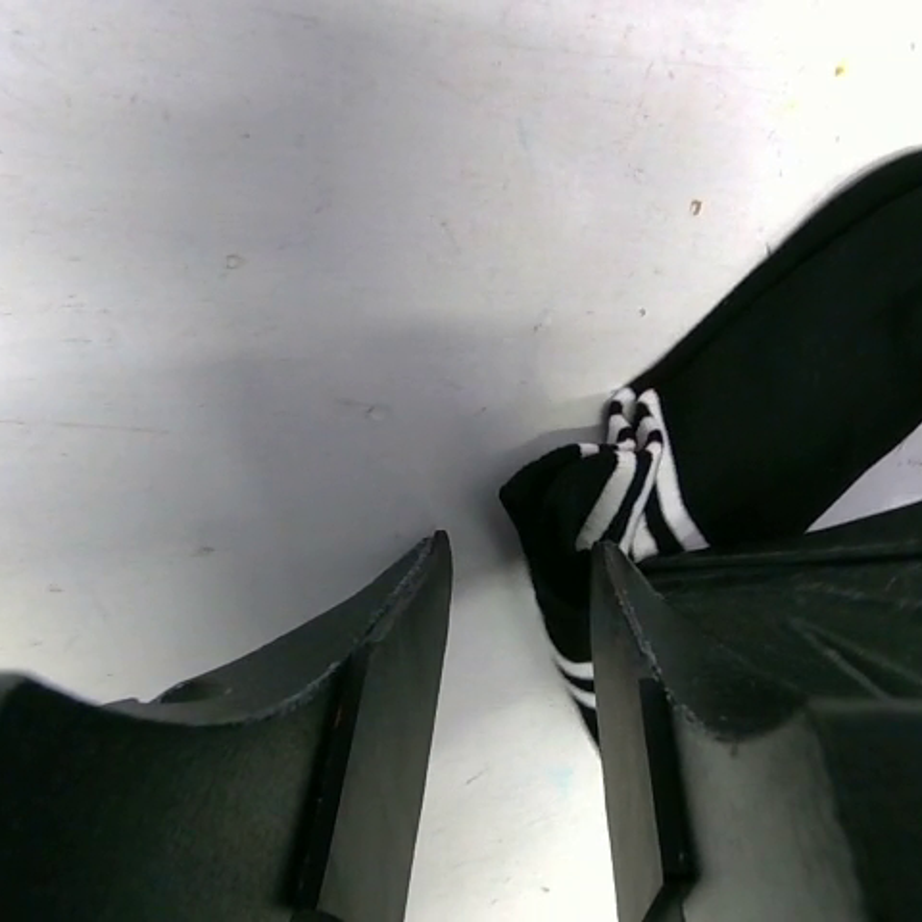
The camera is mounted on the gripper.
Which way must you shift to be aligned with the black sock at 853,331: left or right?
right

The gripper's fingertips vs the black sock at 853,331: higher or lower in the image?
lower

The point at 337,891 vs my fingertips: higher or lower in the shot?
lower

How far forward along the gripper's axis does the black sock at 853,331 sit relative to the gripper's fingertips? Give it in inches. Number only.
2.5

